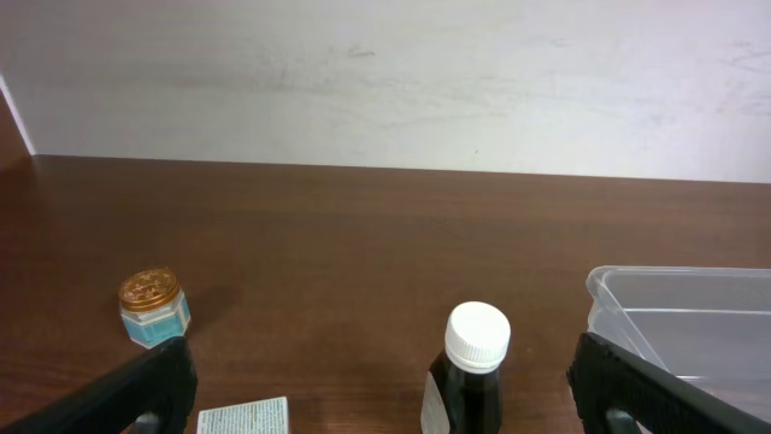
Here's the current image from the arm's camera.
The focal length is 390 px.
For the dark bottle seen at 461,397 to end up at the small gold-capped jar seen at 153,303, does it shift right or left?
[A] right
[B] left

B

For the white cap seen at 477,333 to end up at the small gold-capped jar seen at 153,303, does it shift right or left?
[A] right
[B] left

B

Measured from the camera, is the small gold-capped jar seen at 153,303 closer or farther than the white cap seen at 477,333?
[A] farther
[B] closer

A

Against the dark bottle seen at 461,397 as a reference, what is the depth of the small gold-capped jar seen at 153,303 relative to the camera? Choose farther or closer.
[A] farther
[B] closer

A

